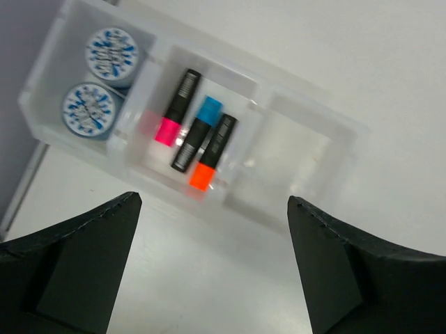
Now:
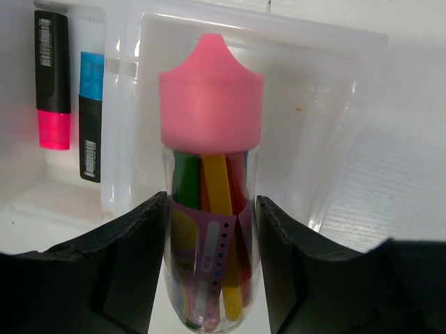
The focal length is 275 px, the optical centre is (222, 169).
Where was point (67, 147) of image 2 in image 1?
[169, 145]
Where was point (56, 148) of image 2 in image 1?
[163, 143]
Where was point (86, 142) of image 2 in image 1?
[187, 145]
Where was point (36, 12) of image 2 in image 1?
[188, 69]
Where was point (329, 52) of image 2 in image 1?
[334, 134]
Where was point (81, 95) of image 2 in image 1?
[196, 117]
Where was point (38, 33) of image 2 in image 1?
[184, 79]
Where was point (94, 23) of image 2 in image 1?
[215, 83]
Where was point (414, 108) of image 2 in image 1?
[372, 173]
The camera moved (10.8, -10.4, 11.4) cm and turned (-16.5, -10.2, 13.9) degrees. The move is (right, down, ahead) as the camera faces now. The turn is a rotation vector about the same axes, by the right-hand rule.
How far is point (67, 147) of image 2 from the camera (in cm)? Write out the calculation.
Same point in image 1: (169, 145)
Lens distortion: small
With the camera's turn undone = (169, 145) rotated by (16.5, 10.2, -13.9) degrees = (202, 71)
Disparity in x = 202 - 67 = 135 px
Pixels from centre = 202 - 222 = -20 px
Depth = (focal length * move right - pixels from centre * move ahead) / disparity = (275 * 10.8 - (-20) * 11.4) / 135 = (2970 - (-228)) / 135 = 3198 / 135 = 23.7 cm
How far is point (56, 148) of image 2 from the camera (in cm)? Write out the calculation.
Same point in image 1: (163, 143)
Lens distortion: small
With the camera's turn undone = (163, 143) rotated by (16.5, 10.2, -13.9) degrees = (196, 71)
Disparity in x = 196 - 56 = 140 px
Pixels from centre = 196 - 222 = -26 px
Depth = (focal length * move right - pixels from centre * move ahead) / disparity = (275 * 10.8 - (-26) * 11.4) / 140 = (2970 - (-296.4)) / 140 = 3266.4 / 140 = 23.3 cm
